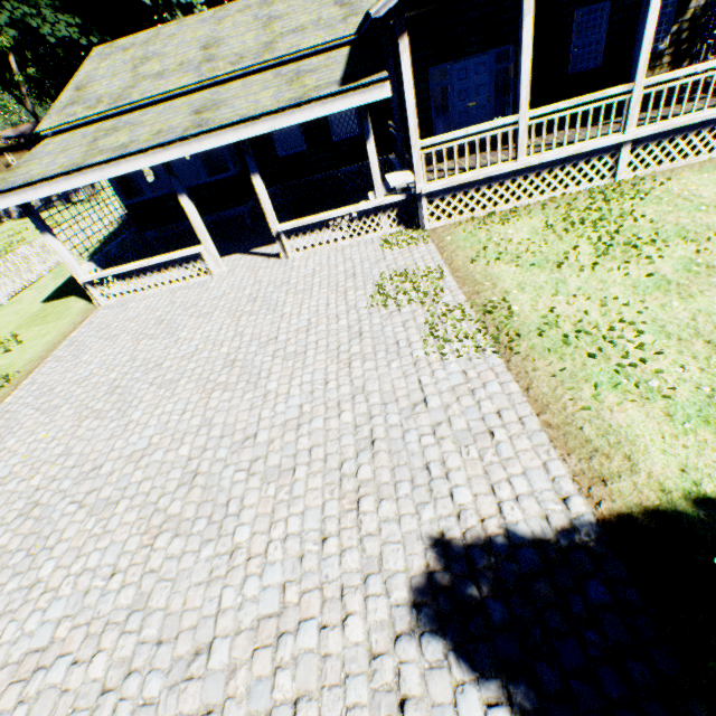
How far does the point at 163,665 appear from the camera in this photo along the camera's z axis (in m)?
3.28

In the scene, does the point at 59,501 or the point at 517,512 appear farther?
the point at 59,501

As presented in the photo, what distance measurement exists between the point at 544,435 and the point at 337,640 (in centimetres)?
301

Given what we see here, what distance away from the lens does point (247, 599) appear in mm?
3551

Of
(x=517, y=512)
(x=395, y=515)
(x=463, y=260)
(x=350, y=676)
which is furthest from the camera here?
(x=463, y=260)

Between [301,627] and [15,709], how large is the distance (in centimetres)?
274

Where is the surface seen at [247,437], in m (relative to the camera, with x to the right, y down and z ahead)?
(-1.62, 1.17, 5.25)

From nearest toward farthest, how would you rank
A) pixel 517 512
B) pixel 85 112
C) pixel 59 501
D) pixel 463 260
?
pixel 517 512, pixel 59 501, pixel 463 260, pixel 85 112

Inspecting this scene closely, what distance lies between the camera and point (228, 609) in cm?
352

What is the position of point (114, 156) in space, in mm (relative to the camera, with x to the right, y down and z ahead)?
(-5549, -4605, 8164)

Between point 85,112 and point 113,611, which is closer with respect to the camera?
point 113,611

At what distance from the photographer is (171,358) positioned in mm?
7547

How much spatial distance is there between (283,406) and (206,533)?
1995mm

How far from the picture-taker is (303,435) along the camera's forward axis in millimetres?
5031

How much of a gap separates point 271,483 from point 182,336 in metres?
5.14

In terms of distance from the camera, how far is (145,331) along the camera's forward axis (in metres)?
8.85

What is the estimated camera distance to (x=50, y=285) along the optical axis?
14.1 meters

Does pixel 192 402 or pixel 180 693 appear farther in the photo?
pixel 192 402

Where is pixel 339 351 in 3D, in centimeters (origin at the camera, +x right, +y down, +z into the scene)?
(-33, -11, 636)

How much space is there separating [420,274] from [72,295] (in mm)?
12244

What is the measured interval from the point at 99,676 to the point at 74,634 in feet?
2.01

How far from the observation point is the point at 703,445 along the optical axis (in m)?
3.67

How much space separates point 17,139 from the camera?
5091 cm
